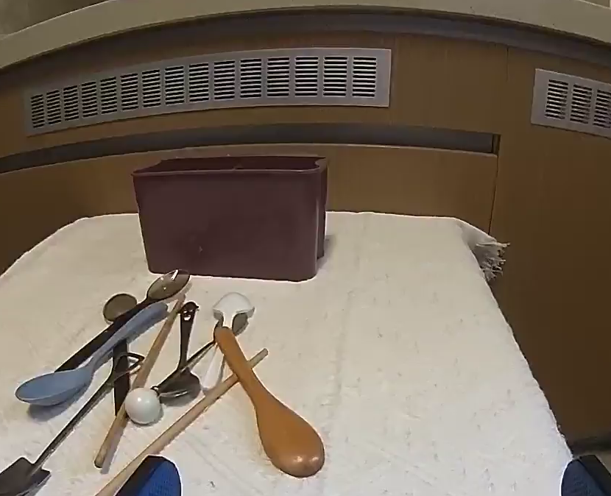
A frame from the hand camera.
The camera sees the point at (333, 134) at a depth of 23.9 inches.
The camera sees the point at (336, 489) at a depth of 7.9 inches.
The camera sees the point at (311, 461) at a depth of 8.3 inches.
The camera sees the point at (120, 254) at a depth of 20.1 inches.
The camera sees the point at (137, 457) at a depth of 8.8 inches.
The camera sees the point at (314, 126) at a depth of 23.9 inches.
